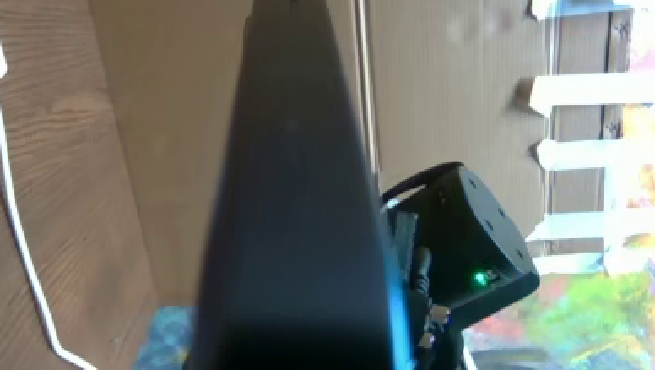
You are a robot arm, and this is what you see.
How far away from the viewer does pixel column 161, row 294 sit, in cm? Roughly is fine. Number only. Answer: 103
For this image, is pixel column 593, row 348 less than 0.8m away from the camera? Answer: no
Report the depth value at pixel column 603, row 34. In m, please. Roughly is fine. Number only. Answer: 0.93
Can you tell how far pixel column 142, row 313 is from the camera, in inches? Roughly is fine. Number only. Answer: 36
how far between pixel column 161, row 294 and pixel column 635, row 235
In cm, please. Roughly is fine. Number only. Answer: 86
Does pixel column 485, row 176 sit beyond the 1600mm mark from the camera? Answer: no
